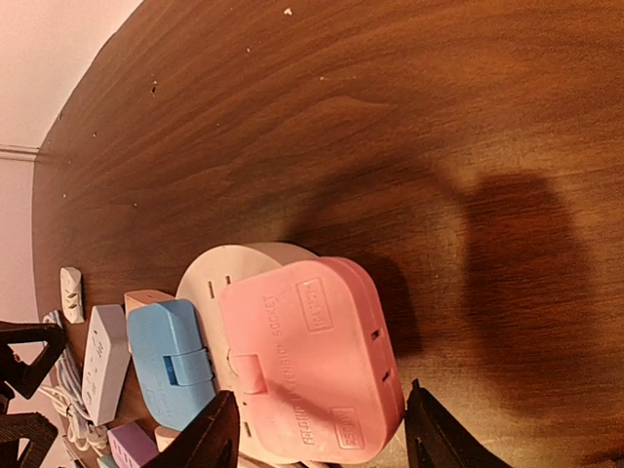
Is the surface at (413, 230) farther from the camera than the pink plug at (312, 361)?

Yes

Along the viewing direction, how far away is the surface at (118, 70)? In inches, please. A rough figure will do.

11

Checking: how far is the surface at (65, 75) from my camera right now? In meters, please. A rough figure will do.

0.38

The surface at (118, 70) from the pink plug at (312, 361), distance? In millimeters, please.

354

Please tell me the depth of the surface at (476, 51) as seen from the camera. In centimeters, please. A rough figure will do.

10

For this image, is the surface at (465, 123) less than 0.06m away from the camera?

No

